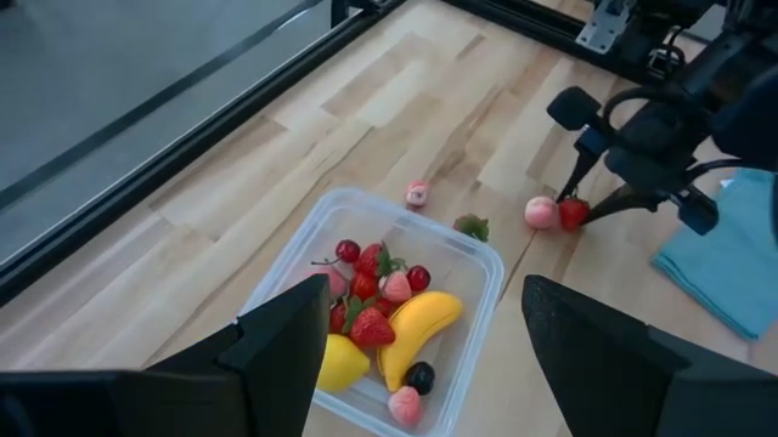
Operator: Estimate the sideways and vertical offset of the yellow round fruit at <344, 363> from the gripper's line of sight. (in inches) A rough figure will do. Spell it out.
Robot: Left by two inches, down by seven inches.
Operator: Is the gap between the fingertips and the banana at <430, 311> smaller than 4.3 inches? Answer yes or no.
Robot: No.
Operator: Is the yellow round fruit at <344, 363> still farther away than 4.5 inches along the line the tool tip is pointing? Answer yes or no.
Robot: Yes.
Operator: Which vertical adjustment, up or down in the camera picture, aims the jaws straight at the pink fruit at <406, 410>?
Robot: Down.
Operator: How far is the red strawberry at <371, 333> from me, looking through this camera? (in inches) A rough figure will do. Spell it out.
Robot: Fourteen inches.
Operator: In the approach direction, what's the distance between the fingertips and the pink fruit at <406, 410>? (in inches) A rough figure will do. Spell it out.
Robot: Six inches.
